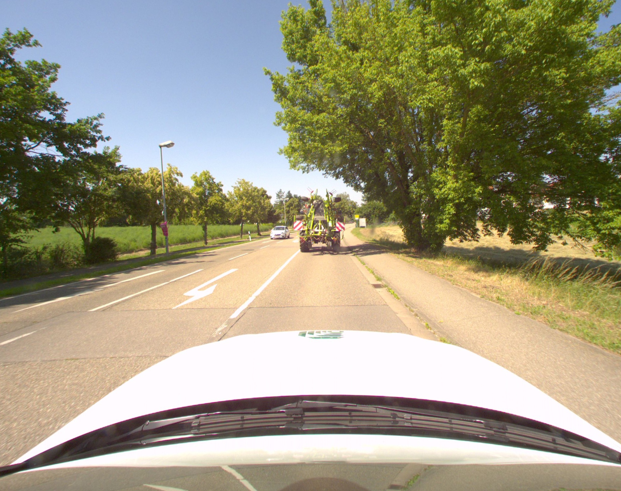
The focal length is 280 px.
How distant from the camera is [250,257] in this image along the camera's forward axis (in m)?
14.0

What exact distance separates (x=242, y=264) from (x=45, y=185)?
8098 mm

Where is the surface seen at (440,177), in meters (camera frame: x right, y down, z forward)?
(4.58, -2.35, 9.58)

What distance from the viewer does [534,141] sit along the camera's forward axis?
29.0ft

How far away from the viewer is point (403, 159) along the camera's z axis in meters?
16.4

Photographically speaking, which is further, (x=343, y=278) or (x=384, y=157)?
(x=384, y=157)

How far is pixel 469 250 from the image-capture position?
23082mm

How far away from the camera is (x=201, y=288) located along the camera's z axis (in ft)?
23.3

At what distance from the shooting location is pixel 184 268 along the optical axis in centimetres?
1082

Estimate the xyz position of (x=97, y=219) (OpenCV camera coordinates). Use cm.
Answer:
(-1370, -171, 1838)

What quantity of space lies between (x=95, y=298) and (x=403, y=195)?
42.1 feet

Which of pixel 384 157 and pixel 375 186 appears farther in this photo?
pixel 375 186

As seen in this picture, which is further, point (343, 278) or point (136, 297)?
point (343, 278)

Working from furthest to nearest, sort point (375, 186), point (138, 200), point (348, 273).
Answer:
point (138, 200)
point (375, 186)
point (348, 273)

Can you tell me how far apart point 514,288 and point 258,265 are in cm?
824

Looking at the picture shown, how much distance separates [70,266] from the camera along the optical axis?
52.2ft

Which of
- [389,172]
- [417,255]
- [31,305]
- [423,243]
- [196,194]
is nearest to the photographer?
[31,305]

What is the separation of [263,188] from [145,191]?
33.8 m

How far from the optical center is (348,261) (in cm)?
1157

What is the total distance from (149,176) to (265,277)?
669 inches

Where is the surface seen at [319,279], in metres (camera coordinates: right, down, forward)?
(0.27, 0.92, 8.06)

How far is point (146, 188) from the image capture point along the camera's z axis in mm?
19964

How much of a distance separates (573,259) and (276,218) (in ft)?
136
